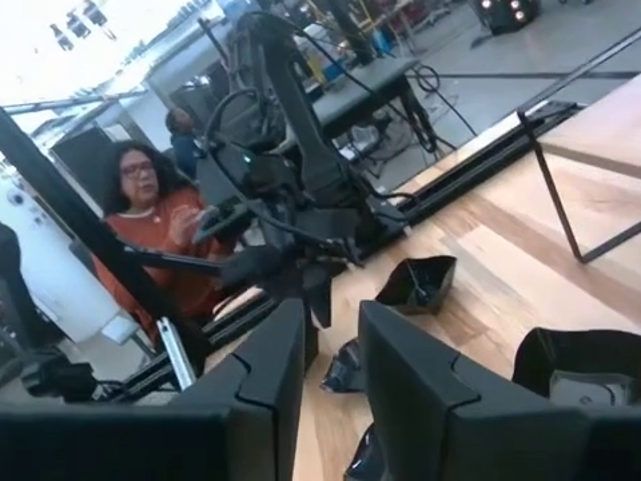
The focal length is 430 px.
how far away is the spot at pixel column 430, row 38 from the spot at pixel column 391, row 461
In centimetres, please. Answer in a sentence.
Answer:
Going straight from the spot at pixel column 391, row 461 to the spot at pixel column 430, row 38 covers 516.4 cm.
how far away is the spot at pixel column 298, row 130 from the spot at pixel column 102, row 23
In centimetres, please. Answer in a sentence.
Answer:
Going straight from the spot at pixel column 102, row 23 to the spot at pixel column 298, row 130 covers 390.5 cm.
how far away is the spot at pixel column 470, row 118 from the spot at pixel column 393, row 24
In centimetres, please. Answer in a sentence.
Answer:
Going straight from the spot at pixel column 393, row 24 to the spot at pixel column 470, row 118 covers 179.7 cm.
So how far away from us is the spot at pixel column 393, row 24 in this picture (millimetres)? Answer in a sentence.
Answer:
Measured from the camera, the spot at pixel column 393, row 24 is 4372 mm away.
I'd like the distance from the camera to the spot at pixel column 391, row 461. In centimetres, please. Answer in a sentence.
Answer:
The estimated depth of the spot at pixel column 391, row 461 from the camera is 8.5 cm.
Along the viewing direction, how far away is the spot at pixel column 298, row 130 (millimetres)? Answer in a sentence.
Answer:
The spot at pixel column 298, row 130 appears at a camera distance of 644 mm.
